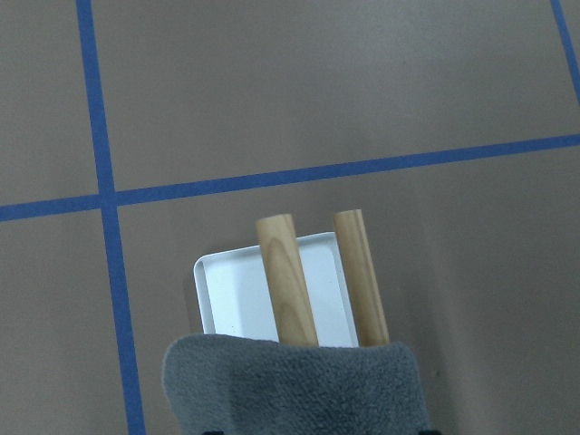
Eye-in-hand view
(1) does pixel (488,43) sit closer to the lens than pixel (145,152) does
Solution: No.
(2) Estimate depth: pixel (393,258).
Solution: 311 mm.
(3) Tell me the distance from the camera to pixel (323,109).
Solution: 319 mm.
(4) Estimate the camera's range to pixel (526,74).
Solution: 362 mm.
(5) Less than 710 mm from the camera: is that where pixel (246,125) is?
Solution: Yes.
(6) Distance from pixel (393,258) to pixel (488,43)?
Solution: 208 mm.
(7) Give me the range from the camera to pixel (545,53).
Solution: 370 mm.
